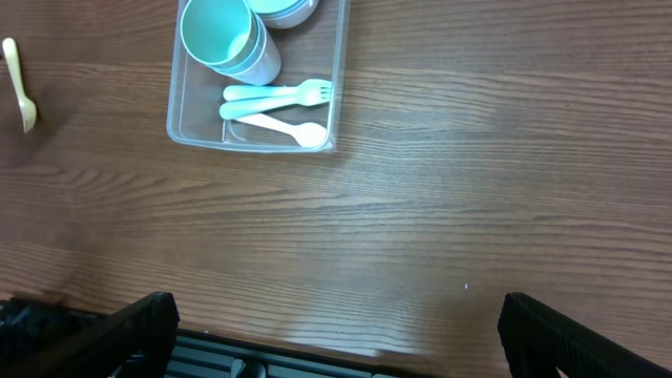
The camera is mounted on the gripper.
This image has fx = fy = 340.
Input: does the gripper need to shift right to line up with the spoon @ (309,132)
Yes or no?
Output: no
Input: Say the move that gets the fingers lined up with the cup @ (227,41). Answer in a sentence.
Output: Move the gripper 12.3 cm to the left and 6.2 cm up.
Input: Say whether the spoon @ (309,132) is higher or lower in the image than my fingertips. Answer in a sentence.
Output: In the image, the spoon @ (309,132) appears higher than the fingertips.
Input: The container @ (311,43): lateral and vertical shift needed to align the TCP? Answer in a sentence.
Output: It needs 3.1 cm to the left and 5.8 cm up.
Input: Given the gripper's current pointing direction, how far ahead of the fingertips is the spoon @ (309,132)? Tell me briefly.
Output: 34.5 cm in the pointing direction.
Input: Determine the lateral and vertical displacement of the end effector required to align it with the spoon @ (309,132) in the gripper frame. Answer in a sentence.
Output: To line the gripper up with the spoon @ (309,132) in its own frame, it should move 3.2 cm to the left and 4.4 cm down.
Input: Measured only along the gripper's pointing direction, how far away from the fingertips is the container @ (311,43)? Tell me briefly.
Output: Estimated 41.2 cm.
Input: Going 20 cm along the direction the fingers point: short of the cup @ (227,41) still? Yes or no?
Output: yes
